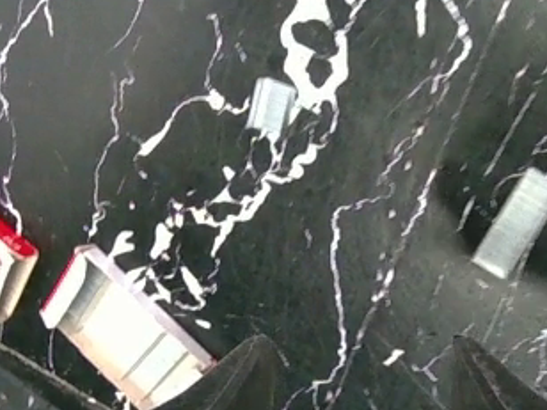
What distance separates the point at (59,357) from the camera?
31.6 centimetres

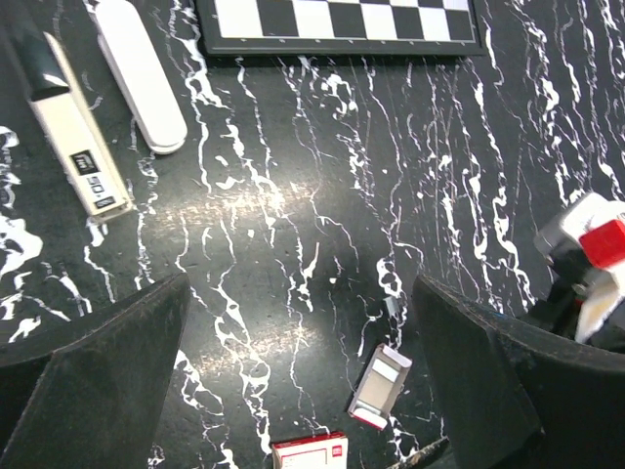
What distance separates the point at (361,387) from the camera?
36.5 centimetres

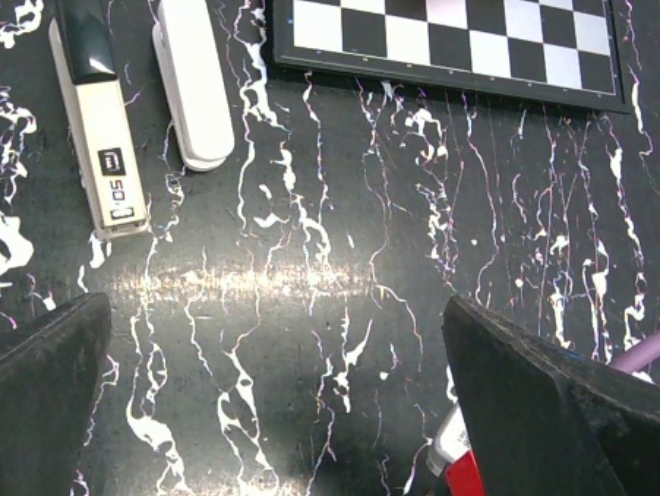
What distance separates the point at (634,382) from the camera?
9.2 centimetres

